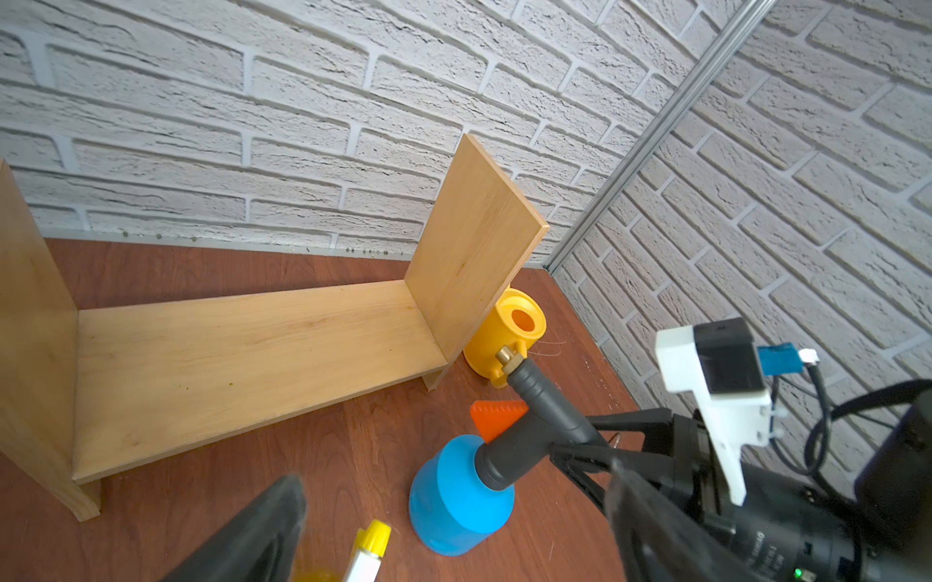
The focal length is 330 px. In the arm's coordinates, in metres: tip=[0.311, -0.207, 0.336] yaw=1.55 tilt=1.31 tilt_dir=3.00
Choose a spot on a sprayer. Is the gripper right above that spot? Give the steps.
Sprayer: pixel (462, 495)
Where the gripper would land: (357, 571)
Offset right in the picture ≈ 0.102 m
Offset up in the picture ≈ 0.072 m
Picture right, in the arm's axes = (cos(yaw), sin(yaw)) = (cos(1.55), sin(1.55)) = (0.021, 1.000)
Picture up, in the arm's axes = (-sin(yaw), cos(yaw)) = (-1.000, 0.021)
Move = offset right × picture right + offset up × picture up = 0.102 × (0.021, 1.000) + 0.072 × (-1.000, 0.021) = (-0.070, 0.104) m
Goal = tip + move = (0.311, -0.207) + (-0.070, 0.104) = (0.241, -0.103) m
Distance to move = √((-0.070)² + 0.104²) = 0.125 m
Lined up (within 0.02 m)? 0.125 ≥ 0.02, so no
